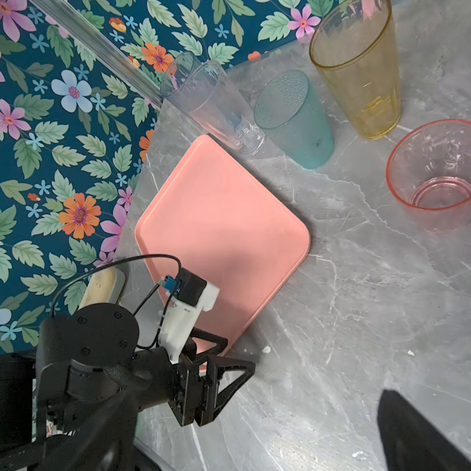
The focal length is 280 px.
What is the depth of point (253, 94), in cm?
56.8
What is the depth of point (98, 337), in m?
0.23
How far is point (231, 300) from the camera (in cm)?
44.6
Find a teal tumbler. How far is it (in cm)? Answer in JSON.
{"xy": [288, 111], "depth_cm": 33.4}
